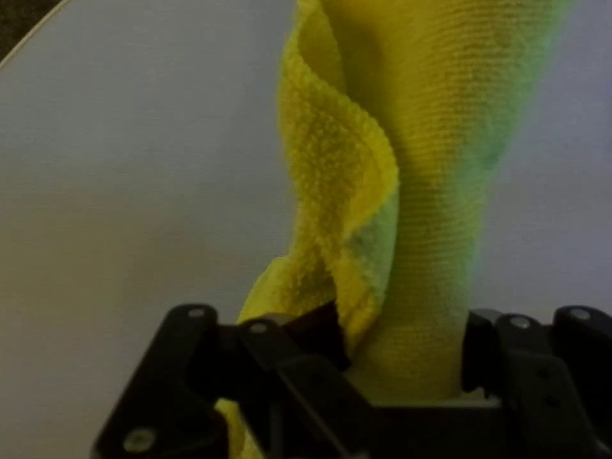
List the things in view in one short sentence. A yellow cloth, a black gripper and a pale tabletop are in view.
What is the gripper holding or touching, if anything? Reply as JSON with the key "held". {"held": "yellow cloth"}
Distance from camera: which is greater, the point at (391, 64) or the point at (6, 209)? the point at (6, 209)
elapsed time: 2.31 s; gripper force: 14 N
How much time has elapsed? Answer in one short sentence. The elapsed time is 2.31 s.
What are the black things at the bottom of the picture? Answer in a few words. the gripper's jaws
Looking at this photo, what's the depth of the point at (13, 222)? approximately 35.1 centimeters
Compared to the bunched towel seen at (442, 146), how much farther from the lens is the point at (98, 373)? approximately 30.8 centimeters
